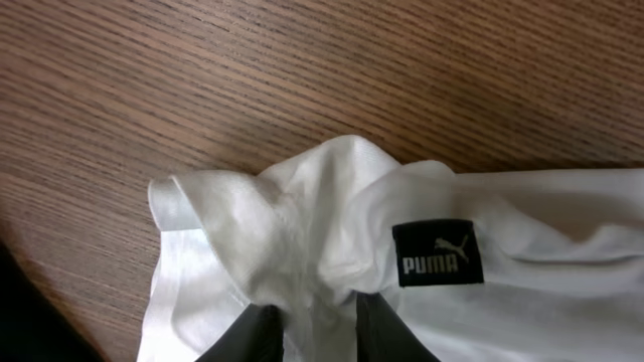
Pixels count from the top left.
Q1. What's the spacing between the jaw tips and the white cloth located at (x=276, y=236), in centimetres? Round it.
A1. 2

